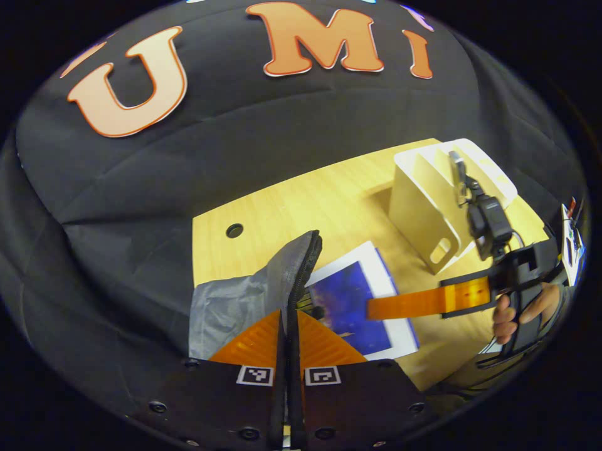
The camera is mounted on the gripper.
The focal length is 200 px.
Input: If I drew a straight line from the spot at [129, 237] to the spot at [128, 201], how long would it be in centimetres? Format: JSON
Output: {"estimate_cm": 17.9}
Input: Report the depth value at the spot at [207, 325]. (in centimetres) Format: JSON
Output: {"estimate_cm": 34.6}
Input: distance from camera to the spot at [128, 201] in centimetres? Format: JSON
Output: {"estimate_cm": 45.0}
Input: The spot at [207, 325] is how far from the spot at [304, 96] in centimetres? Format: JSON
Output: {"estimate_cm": 68.6}
